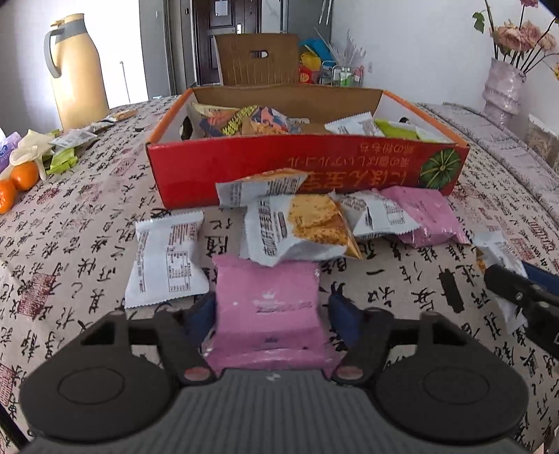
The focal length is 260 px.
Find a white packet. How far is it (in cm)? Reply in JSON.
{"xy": [167, 271], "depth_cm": 16.9}
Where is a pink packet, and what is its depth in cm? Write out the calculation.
Location: (266, 308)
Endpoints: (216, 312), (317, 312)
Size in pixels = 317 − 216 = 101 px
Real size ≈ 5.3 cm
Distance from the camera = focal length × real size / size in pixels = 260 × 5.3 / 101 = 13.6 cm
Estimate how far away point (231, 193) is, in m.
0.179
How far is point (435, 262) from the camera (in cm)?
19.1
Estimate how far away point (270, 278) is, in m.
0.147
